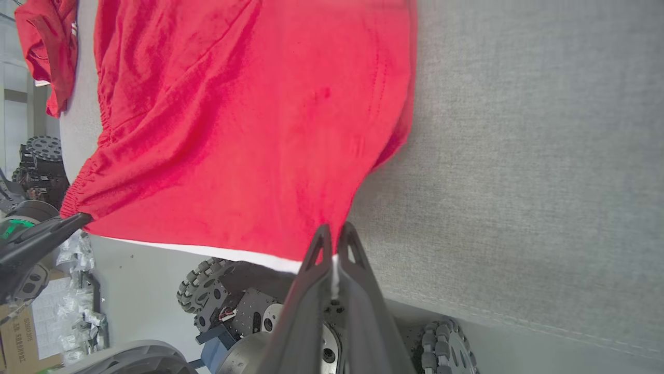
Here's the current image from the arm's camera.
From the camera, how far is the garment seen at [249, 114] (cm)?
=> Approx. 18.5 centimeters
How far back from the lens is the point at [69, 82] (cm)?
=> Approx. 38.4 centimeters
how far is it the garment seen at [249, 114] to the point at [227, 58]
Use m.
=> Approx. 0.048 meters
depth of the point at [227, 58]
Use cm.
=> Approx. 19.0 centimeters
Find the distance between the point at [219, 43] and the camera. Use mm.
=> Approx. 196 millimeters
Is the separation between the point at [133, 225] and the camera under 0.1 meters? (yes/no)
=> No
